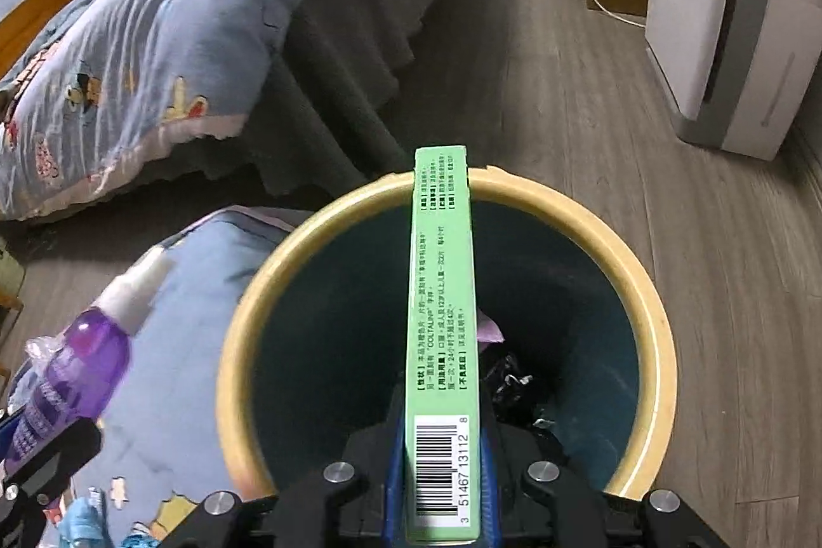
How far is the bin at (656, 334) away from the black crumpled wrapper at (513, 378)? Answer: 8.9 inches
what depth is the quilt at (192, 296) at Answer: 11.0 inches
Jaw opening for the box? Answer: 0.7 inches
